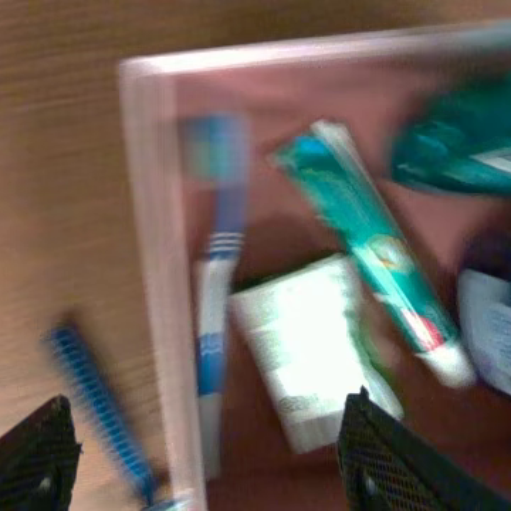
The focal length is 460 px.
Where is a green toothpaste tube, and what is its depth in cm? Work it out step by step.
Location: (318, 161)
Opposite edges: (302, 134), (468, 359)
Size in the image = √((468 − 302)² + (359 − 134)²) = 280 px
True size ≈ 14.2 cm
Distance from the camera = focal length × true size ÷ size in the image = 460 × 14.2 ÷ 280 = 23.3 cm
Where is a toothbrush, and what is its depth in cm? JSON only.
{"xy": [220, 134], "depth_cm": 23.2}
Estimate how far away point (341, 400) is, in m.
0.213
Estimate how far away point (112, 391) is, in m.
0.242
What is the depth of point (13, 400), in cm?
24.1
